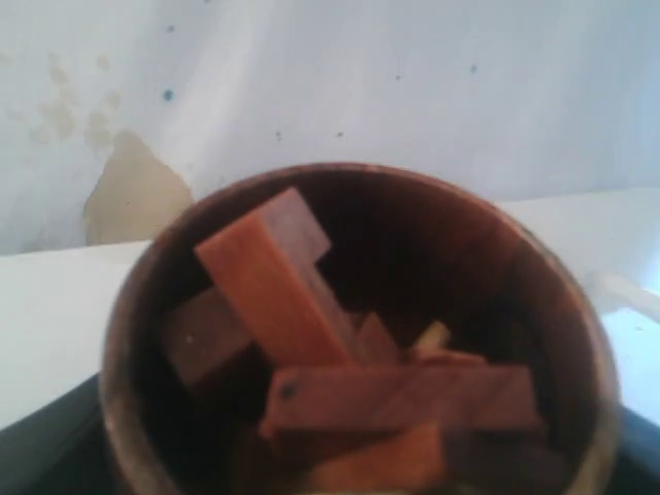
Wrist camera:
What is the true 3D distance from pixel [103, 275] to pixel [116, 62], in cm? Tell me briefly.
As the crow flies, pixel [103, 275] to pixel [116, 62] is 20.4 cm.

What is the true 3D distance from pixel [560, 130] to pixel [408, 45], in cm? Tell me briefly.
As the crow flies, pixel [560, 130] to pixel [408, 45] is 24.2 cm.

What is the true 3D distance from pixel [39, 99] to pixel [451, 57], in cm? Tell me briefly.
As the crow flies, pixel [39, 99] to pixel [451, 57] is 42.9 cm.

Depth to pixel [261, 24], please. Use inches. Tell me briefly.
The estimated depth of pixel [261, 24] from the camera is 19.9 in.

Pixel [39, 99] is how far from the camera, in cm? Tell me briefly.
The camera is separated from pixel [39, 99] by 47.7 cm.

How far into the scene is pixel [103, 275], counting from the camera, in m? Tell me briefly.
In this image, the depth of pixel [103, 275] is roughly 0.499 m.

